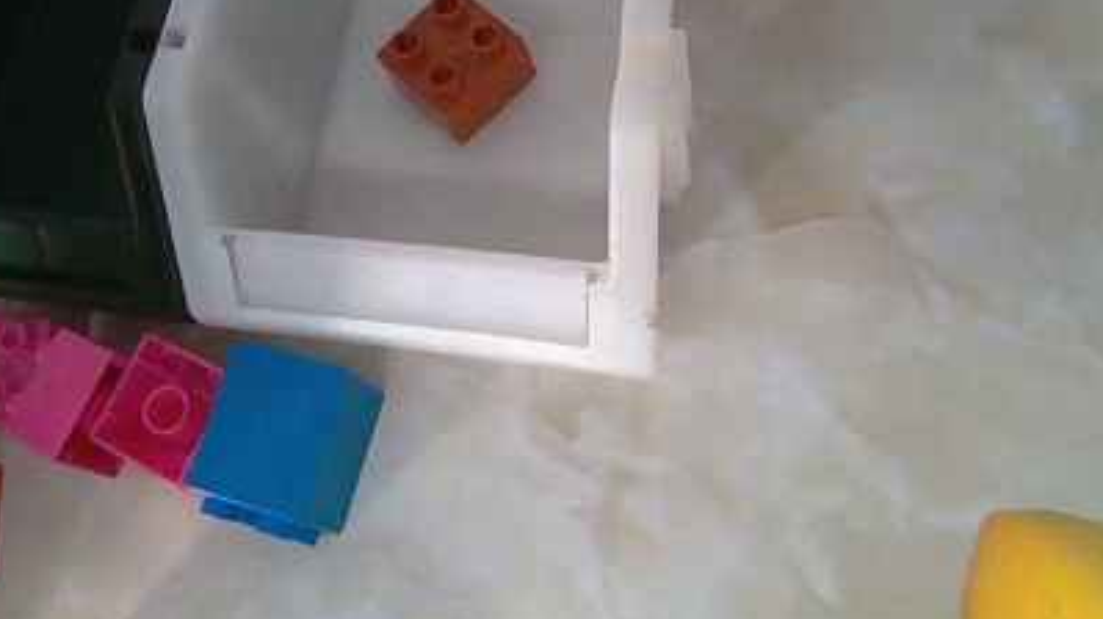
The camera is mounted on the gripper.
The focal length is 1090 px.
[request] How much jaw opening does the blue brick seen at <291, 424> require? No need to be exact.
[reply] approx. 39 mm
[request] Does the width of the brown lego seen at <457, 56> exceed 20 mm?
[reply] yep
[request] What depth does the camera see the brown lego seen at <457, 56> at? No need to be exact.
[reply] approx. 308 mm
